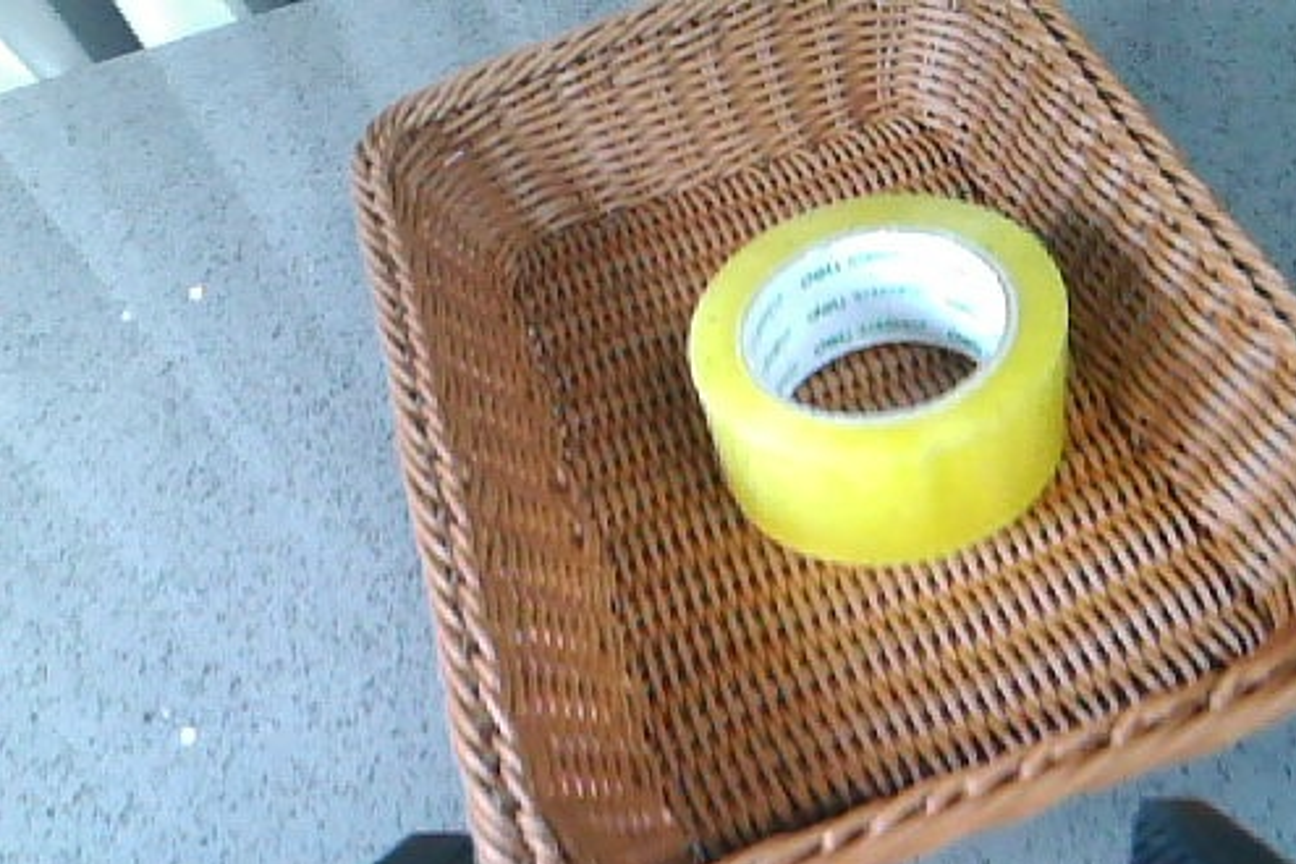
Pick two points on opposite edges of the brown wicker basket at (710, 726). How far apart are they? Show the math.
Real size ~ 23.5 cm
Edge pixels: (425, 560), (1261, 256)
Size in pixels = sqrt((1261 - 425)**2 + (560 - 256)**2) = 890 px
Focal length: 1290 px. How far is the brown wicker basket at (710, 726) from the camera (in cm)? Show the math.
Distance from the camera = focal length * real size / size in pixels = 1290 * 23.5 / 890 = 34.1 cm
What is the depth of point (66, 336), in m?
0.508
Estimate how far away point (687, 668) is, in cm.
36.4
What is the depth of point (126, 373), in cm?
49.0
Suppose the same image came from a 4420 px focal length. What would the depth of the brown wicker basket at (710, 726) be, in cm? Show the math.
Distance from the camera = focal length * real size / size in pixels = 4420 * 23.5 / 890 = 116.7 cm
